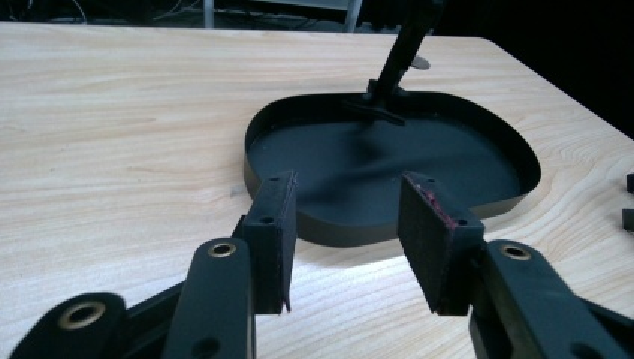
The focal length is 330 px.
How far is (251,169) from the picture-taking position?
236 mm

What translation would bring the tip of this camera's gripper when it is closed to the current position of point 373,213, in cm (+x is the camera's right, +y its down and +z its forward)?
(3.6, 2.0, 15.3)

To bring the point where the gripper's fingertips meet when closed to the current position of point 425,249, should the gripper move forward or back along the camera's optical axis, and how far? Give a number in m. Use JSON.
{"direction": "back", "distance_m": 0.030}

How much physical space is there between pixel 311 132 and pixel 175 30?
0.234 metres

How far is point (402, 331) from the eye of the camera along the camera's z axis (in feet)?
0.690

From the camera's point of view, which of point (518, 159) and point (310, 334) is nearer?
point (310, 334)

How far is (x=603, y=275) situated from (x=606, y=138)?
28.0 cm

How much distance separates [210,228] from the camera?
23.0cm

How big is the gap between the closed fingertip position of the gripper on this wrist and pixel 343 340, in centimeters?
12.5

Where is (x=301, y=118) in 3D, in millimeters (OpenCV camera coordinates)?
(-16, -61, 325)

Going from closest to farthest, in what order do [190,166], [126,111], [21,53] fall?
1. [190,166]
2. [126,111]
3. [21,53]

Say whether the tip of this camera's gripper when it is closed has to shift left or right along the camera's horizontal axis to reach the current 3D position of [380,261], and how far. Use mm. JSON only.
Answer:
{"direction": "right", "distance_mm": 38}

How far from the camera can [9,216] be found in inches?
8.05

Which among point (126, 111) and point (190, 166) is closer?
point (190, 166)

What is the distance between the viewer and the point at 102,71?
318mm

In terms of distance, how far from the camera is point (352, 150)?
0.314 metres

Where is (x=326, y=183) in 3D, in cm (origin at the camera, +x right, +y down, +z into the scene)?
(0.8, 0.3, 27.9)

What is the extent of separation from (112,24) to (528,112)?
1.790 metres

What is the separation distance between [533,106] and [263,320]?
487mm

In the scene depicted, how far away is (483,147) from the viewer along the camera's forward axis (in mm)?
368

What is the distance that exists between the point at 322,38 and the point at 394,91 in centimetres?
21.1

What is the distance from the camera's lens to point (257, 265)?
0.245ft

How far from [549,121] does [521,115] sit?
0.151ft

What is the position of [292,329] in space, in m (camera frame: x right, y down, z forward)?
(-0.015, 0.091, 0.196)

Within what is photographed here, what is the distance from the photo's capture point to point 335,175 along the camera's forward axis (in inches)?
11.28

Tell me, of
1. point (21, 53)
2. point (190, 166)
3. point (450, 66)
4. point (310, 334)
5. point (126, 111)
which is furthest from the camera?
point (450, 66)

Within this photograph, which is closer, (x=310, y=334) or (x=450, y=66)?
(x=310, y=334)
